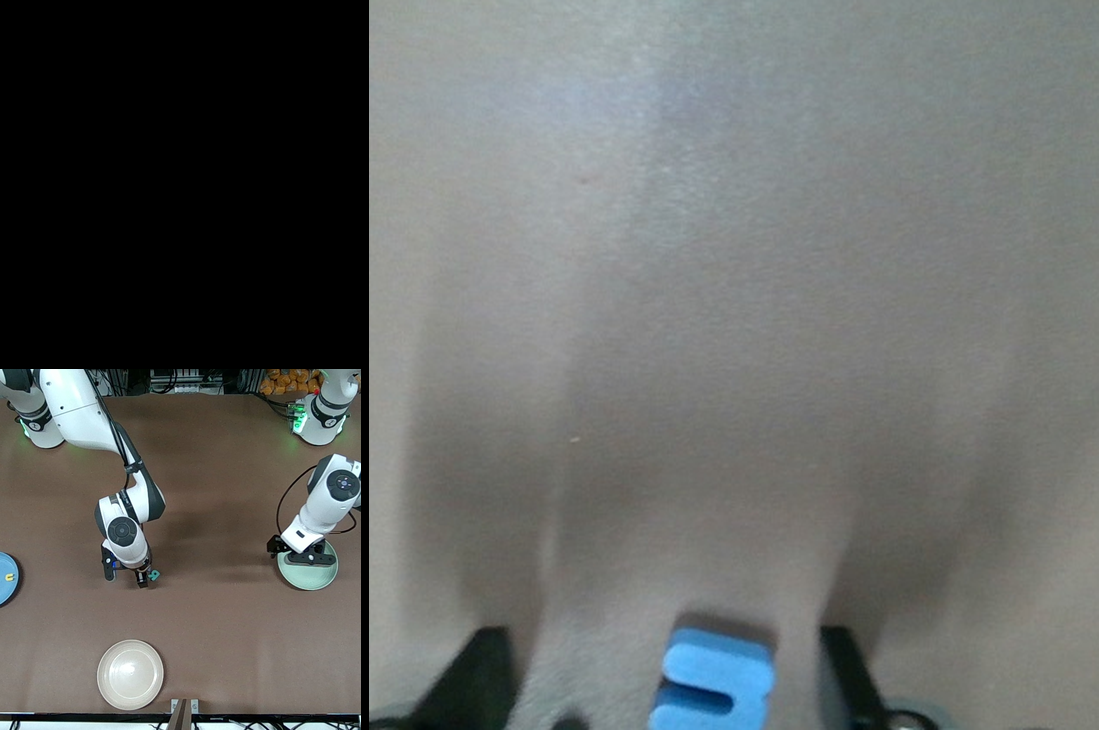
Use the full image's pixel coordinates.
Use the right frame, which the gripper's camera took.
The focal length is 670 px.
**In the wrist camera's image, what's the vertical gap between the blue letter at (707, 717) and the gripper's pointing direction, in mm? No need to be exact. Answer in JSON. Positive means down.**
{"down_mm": 6}

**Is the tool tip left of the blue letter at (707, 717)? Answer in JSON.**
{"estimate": true}

